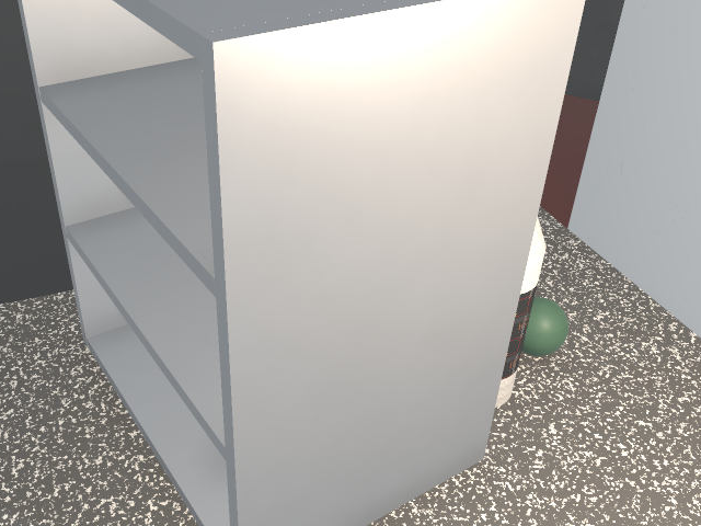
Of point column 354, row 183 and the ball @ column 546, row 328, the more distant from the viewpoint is the ball @ column 546, row 328.
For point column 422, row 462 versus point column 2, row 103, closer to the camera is point column 422, row 462.
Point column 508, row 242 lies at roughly 60 centimeters from the camera.
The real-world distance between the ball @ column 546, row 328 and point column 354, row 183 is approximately 45 centimeters.
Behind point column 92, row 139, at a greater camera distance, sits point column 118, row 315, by 26 centimeters.
